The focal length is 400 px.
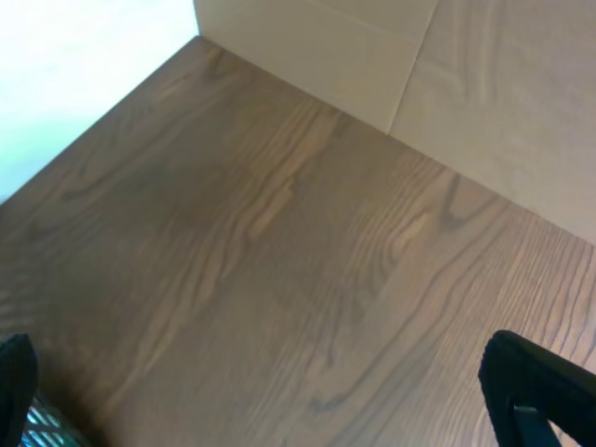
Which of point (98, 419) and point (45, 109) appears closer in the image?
point (98, 419)

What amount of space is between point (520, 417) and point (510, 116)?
19.92 inches

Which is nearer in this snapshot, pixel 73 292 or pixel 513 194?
pixel 73 292

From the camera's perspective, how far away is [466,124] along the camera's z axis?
561 millimetres

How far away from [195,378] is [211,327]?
0.213 ft

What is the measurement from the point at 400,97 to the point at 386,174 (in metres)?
0.114

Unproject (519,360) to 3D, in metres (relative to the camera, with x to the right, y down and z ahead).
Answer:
(0.045, 0.028, 0.085)

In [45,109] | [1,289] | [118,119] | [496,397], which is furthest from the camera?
[118,119]

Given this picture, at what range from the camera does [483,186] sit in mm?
629

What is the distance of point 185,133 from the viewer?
0.655 meters

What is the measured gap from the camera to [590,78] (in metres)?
0.430

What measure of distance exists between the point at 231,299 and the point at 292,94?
1.212 ft

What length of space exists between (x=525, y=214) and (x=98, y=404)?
0.635 metres

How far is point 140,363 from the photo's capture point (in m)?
0.496

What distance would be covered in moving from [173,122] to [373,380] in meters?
0.500

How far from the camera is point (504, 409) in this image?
0.091 meters

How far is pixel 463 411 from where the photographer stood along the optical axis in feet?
1.625

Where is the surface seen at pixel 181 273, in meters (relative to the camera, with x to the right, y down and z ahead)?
(-0.162, 0.070, 0.550)

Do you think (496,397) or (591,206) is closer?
(496,397)

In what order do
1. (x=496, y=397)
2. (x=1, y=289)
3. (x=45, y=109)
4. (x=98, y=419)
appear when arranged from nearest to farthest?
1. (x=496, y=397)
2. (x=98, y=419)
3. (x=1, y=289)
4. (x=45, y=109)

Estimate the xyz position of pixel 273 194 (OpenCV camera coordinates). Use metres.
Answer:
(-0.038, -0.044, 0.610)

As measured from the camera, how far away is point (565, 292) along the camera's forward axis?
56.4 centimetres

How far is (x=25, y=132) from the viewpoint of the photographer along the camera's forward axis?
55.3 cm
